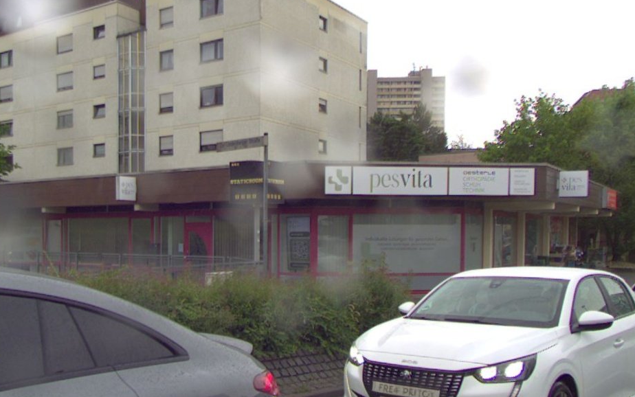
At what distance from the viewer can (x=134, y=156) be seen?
47824mm

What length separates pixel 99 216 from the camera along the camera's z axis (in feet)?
86.9

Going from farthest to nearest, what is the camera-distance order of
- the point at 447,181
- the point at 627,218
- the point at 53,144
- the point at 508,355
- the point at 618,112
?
the point at 53,144 → the point at 618,112 → the point at 627,218 → the point at 447,181 → the point at 508,355

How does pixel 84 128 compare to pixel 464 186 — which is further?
pixel 84 128

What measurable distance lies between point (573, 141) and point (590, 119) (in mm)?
1962

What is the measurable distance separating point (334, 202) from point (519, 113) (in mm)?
28439

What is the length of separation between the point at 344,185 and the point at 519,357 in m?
15.5

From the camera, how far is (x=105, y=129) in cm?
4686

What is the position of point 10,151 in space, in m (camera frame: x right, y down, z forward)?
(-21.40, -3.35, 45.21)

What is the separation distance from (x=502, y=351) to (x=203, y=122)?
128 feet

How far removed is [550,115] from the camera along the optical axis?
51.9 m

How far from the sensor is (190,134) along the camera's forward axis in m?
43.4

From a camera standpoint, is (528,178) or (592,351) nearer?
(592,351)

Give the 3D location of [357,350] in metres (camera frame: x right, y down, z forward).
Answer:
(0.33, 1.27, 6.03)

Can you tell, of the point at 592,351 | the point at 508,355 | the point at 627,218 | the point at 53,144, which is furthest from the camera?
the point at 53,144

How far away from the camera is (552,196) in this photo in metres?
24.3

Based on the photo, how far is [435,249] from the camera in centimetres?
2307

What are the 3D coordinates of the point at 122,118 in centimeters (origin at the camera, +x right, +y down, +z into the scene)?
(-1363, -548, 4684)

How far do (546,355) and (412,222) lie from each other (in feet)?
57.5

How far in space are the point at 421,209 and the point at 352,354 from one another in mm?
17097

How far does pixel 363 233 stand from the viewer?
22.4 meters

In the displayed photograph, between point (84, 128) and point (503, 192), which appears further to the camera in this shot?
point (84, 128)

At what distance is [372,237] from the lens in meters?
22.4
